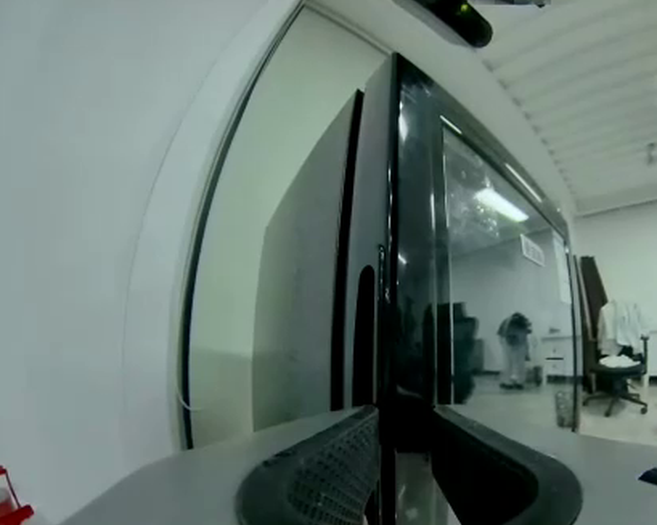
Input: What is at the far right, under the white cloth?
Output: An office chair
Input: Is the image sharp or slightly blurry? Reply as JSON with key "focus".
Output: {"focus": "slightly blurry"}
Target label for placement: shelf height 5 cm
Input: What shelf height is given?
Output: 5 cm
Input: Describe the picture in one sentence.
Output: A wide-angle view shows dark gripper fingers in front of a tall, glossy black and grey panel, with a white-walled room and an office chair to the right.
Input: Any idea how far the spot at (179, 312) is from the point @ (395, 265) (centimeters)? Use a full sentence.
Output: Taking depth into account, the spot at (179, 312) and the point @ (395, 265) are 74 centimetres apart.
